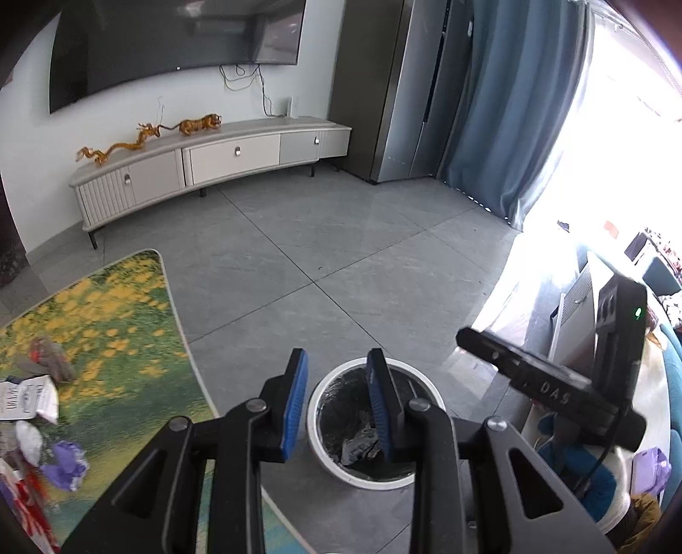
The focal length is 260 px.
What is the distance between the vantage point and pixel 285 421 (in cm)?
7.7

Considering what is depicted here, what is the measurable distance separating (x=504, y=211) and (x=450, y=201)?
1.682 ft

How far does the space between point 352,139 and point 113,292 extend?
1.877 meters

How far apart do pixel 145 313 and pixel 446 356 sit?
851 mm

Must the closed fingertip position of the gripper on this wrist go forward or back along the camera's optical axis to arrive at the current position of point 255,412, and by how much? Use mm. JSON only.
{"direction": "back", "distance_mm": 55}

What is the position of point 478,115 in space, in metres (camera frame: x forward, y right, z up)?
(1.544, 1.140, 1.388)

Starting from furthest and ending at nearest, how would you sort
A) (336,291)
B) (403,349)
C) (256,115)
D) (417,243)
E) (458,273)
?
(256,115) > (417,243) > (458,273) > (336,291) > (403,349)

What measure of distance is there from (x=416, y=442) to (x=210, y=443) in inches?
2.58

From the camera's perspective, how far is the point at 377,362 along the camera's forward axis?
0.108 metres

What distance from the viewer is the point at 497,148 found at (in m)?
1.584

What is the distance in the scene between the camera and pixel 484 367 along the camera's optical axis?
801 millimetres

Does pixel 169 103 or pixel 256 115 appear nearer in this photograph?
pixel 169 103

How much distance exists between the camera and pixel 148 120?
938 mm

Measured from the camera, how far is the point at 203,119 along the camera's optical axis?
1112 mm

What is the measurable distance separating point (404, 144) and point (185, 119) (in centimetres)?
148.9

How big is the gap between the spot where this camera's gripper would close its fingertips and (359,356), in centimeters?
67.7

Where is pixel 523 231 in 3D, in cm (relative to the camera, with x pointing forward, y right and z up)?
(178.2, 158.5, 47.8)

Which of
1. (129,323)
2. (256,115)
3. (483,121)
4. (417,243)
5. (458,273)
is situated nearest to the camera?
(129,323)

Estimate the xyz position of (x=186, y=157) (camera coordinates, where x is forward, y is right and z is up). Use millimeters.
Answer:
(1065, -777, 666)

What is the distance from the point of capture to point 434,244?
4.351 feet

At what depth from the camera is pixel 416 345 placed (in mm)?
836

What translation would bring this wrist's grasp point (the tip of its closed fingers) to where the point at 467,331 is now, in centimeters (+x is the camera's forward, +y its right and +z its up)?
(5.4, 10.2, 0.0)

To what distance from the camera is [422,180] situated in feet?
6.869

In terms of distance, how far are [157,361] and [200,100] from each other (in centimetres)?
161.3

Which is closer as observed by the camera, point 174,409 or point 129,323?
point 174,409

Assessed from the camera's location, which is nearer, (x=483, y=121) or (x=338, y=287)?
(x=338, y=287)

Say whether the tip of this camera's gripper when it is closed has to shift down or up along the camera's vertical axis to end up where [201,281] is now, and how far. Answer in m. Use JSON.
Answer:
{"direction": "up", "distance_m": 0.057}
